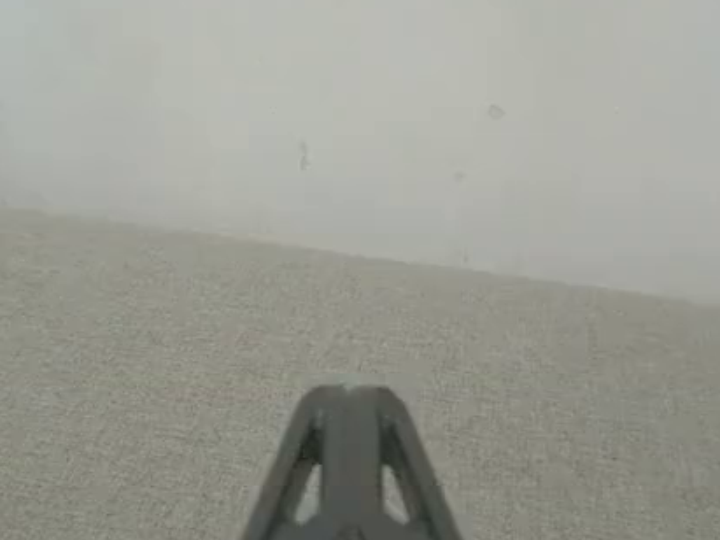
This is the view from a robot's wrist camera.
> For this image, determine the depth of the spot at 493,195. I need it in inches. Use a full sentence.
Looking through the camera, the spot at 493,195 is about 23.3 inches away.
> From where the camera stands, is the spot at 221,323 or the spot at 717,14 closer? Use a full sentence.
Of the spot at 221,323 and the spot at 717,14, the one in front from the camera's view is the spot at 221,323.
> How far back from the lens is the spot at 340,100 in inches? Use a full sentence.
Seen from the camera, the spot at 340,100 lies at a depth of 22.6 inches.
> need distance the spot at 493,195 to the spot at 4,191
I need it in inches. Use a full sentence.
A straight line from the spot at 493,195 to the spot at 4,191 would be 14.3 inches long.
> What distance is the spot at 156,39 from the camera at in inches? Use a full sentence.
The camera is separated from the spot at 156,39 by 22.5 inches.
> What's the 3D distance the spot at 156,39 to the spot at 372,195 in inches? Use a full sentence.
Between the spot at 156,39 and the spot at 372,195, the distance is 6.9 inches.
